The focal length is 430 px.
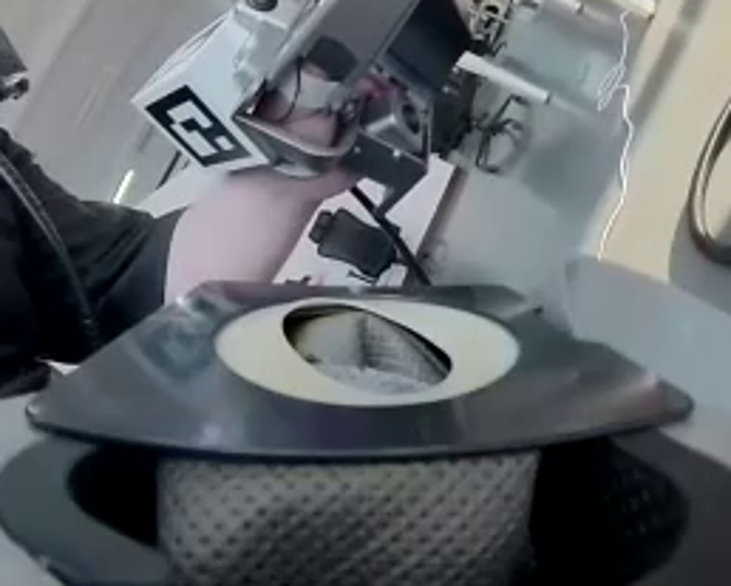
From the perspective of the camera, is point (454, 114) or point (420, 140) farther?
point (454, 114)

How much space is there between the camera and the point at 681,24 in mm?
992

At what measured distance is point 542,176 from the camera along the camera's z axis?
1.971 meters

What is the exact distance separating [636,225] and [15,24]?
6.987m

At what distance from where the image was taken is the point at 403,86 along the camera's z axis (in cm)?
23.1

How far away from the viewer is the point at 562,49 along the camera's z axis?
2.369m

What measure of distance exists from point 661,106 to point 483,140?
2120 mm

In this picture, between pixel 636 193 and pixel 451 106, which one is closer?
pixel 636 193

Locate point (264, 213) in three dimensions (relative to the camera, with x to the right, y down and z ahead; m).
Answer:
(-0.072, -0.055, 0.303)

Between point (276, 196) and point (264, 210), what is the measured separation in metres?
0.015

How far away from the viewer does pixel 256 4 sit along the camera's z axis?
0.678 ft

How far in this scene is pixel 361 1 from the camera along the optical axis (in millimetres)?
150

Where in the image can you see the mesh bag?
(341, 584)

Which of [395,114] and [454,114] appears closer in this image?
[395,114]

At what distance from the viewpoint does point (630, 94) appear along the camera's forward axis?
126.0 centimetres

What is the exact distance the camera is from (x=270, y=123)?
8.34 inches

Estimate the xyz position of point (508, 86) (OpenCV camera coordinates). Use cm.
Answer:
(89.1, -122.3, 234.0)

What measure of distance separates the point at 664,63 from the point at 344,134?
4.653 feet
